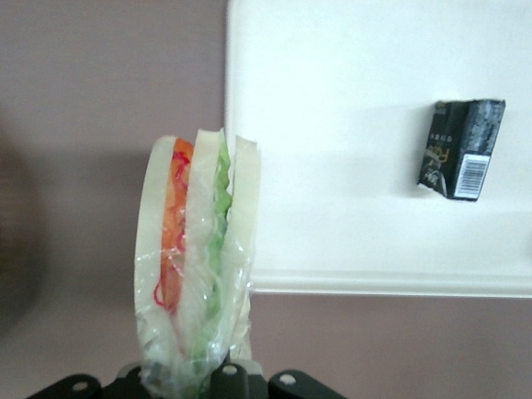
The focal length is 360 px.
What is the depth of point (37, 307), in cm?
35.3
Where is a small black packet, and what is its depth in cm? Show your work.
Pixel: (466, 126)
Edges: (449, 198), (471, 101)
Span in the image = √((471 − 449)² + (198 − 101)²) = 99 px
Physical span ≈ 7.0 cm
Depth = focal length × physical span / span in the image = 360 × 7.0 / 99 = 25.5 cm
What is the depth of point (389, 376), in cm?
38.6
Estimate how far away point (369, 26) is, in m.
0.281
